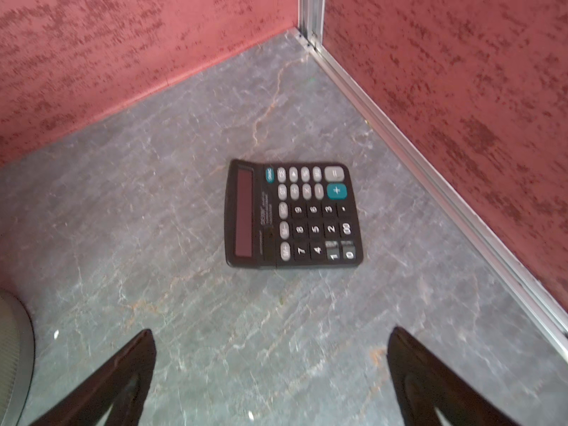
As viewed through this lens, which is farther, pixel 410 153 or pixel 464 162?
pixel 410 153

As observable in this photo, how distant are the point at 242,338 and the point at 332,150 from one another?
0.237 metres

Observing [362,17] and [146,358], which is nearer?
[146,358]

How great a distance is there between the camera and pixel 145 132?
352mm

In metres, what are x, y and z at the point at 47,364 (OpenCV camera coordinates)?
(-0.258, 0.154, 0.244)

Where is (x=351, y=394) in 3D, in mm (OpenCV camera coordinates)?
(61, 154, 225)

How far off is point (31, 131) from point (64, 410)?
0.492 metres

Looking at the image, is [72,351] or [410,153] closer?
[72,351]

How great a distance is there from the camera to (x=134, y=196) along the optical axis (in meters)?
0.314

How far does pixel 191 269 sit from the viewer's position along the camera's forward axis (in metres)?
0.274

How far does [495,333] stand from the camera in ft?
0.782

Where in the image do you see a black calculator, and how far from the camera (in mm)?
[293, 213], 266 mm

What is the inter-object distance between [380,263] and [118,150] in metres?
0.387

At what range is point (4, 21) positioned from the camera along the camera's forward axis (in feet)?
0.834

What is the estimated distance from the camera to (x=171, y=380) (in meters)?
0.235

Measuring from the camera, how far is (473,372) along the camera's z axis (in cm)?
22.8

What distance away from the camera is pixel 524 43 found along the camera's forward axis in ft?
0.693

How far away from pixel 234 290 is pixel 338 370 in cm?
12.5
